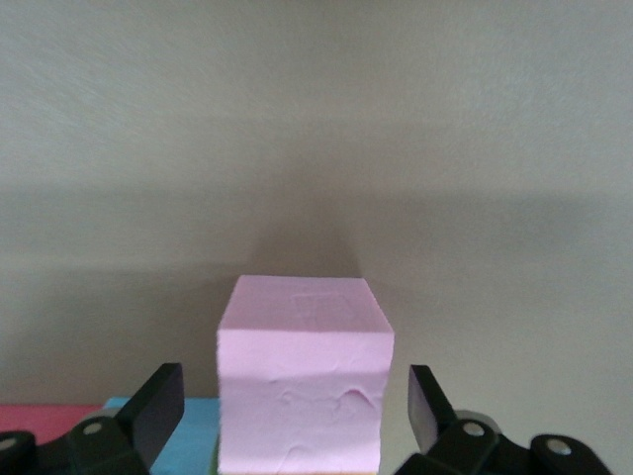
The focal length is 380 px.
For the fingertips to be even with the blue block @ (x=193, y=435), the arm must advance 8 millimetres.
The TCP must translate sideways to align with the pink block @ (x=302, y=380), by 5 millimetres right.
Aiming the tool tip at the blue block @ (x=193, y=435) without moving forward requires 48 millimetres left and 28 millimetres down.
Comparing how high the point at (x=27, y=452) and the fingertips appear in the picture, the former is lower.
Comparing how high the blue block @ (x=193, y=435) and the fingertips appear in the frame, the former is lower.
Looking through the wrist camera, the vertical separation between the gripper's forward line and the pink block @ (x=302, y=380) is 21 millimetres up.
